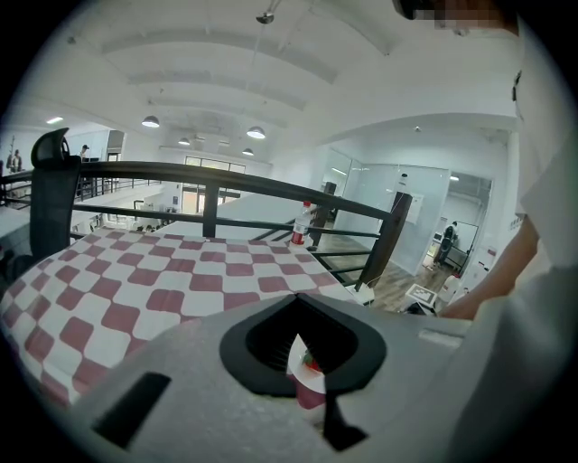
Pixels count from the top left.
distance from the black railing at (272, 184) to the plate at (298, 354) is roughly 643 millimeters
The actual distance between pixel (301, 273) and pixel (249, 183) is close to 457 millimeters.
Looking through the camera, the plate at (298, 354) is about 205 millimeters away.
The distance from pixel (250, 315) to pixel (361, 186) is 4714 millimeters.
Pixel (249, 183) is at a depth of 598 millimeters.
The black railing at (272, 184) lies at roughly 644 millimeters from the camera.
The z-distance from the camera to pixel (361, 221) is 3759 millimeters.
